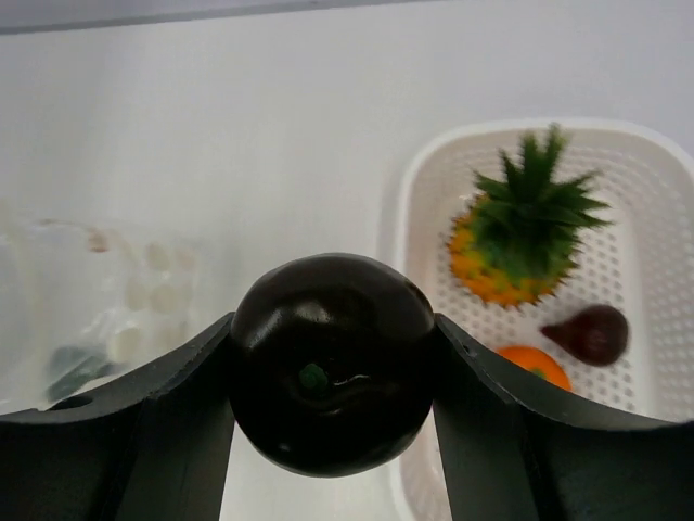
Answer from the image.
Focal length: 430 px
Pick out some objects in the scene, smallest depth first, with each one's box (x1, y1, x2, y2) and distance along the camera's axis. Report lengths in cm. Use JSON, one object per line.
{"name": "toy pineapple", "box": [448, 125, 609, 307], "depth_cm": 28.4}
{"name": "dark red pear", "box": [540, 305, 629, 367], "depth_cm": 33.9}
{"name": "white plastic basket", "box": [396, 118, 694, 521], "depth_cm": 38.5}

